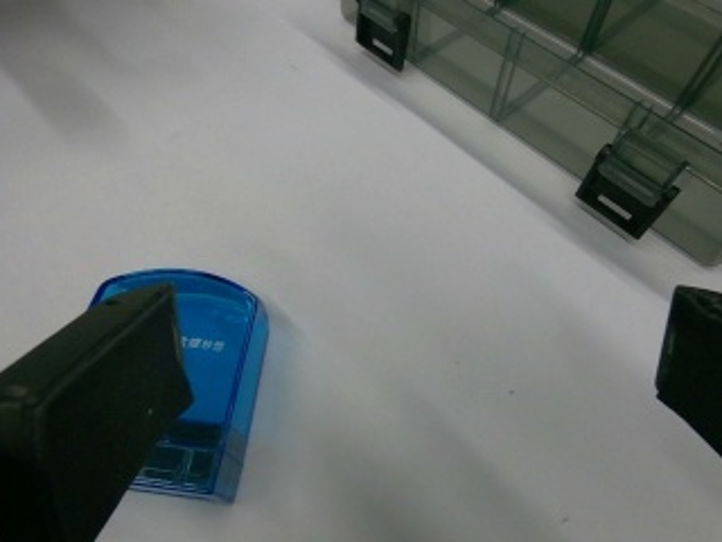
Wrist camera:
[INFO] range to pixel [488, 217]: 17.7 cm
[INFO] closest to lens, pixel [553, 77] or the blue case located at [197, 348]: the blue case located at [197, 348]
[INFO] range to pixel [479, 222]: 17.6 cm
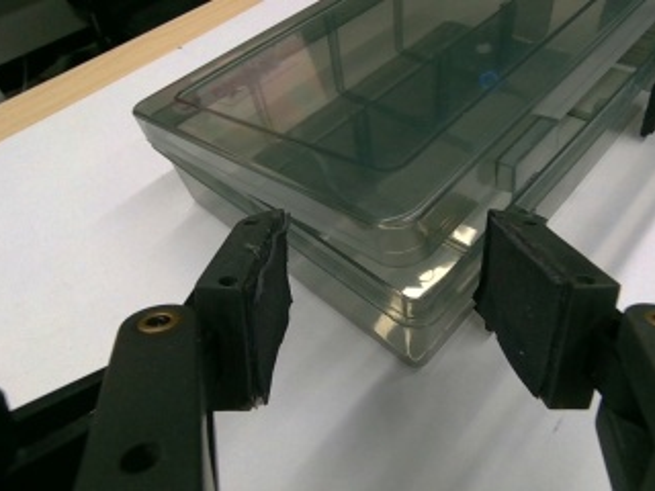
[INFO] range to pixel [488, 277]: 9.7 cm
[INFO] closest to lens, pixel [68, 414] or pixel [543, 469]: pixel [68, 414]
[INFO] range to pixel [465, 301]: 13.0 cm
